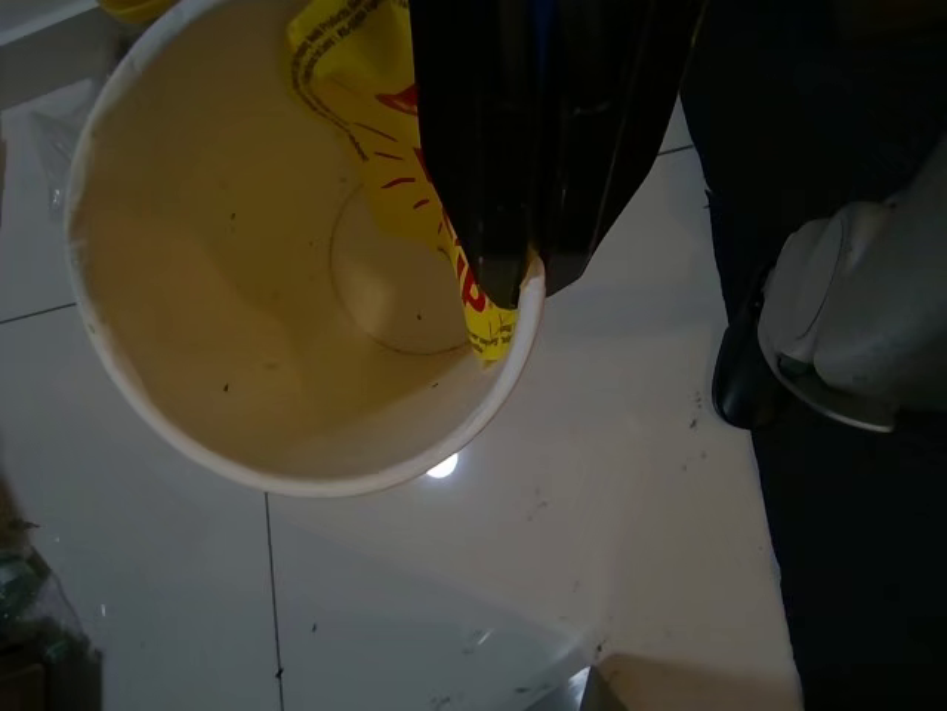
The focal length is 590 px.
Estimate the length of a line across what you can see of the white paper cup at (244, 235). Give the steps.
Actual span ≈ 8.0 cm
Opposite edges: (105, 87), (449, 454)
Span in the image = √((449 - 105)² + (454 - 87)²) = 503 px
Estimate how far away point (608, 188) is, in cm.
7.0
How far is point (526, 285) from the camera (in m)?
0.085
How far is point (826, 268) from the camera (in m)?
0.276
